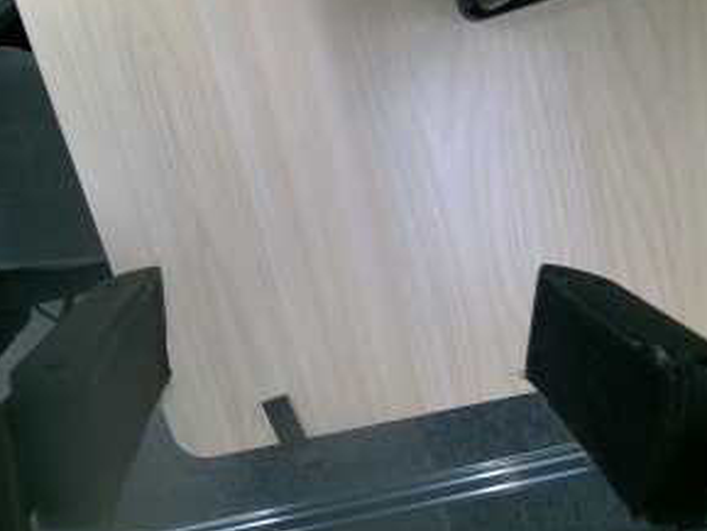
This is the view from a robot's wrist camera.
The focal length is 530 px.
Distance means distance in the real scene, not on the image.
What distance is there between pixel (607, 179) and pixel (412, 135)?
Roughly 13.0 centimeters.
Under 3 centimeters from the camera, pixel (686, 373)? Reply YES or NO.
NO.
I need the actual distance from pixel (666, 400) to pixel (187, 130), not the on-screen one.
Roughly 31.8 centimeters.
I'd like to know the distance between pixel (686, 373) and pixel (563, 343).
Roughly 2.5 centimeters.
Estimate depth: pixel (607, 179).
Roughly 35.8 centimeters.
